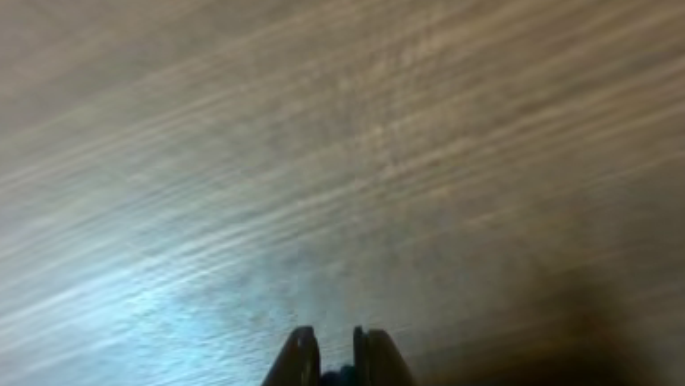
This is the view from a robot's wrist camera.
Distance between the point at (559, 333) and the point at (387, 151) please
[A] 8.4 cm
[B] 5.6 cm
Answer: B
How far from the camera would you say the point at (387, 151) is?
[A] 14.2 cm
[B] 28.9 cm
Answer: A
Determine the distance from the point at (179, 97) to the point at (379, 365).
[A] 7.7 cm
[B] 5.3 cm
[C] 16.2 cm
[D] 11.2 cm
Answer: D
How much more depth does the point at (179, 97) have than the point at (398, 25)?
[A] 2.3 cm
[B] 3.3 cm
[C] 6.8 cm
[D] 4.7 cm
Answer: A
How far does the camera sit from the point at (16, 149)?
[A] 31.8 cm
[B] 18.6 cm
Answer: B
